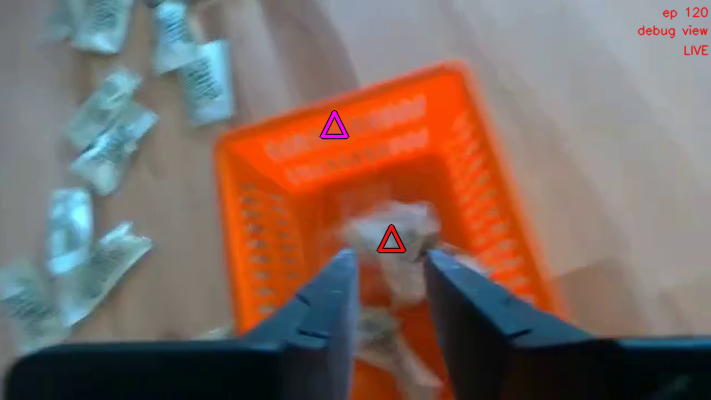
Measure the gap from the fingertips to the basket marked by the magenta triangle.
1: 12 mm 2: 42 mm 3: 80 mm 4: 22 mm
3
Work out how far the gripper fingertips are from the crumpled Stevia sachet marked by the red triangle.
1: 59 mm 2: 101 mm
1
